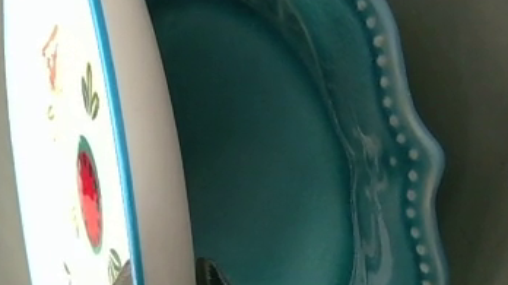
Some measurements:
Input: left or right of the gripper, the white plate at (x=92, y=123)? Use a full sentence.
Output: Aligning the TCP with the white plate at (x=92, y=123) requires a shift to the left.
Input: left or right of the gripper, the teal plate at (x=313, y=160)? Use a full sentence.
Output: Aligning the TCP with the teal plate at (x=313, y=160) requires a shift to the right.
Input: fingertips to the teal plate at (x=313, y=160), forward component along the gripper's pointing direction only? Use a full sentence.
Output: In the pointing direction, the distance still to close between the jaws and the teal plate at (x=313, y=160) is 0.034 m.
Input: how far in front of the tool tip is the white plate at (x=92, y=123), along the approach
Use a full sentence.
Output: The forward offset of the white plate at (x=92, y=123) from the gripper's fingertips along the gripper's pointing direction is 0.059 m.
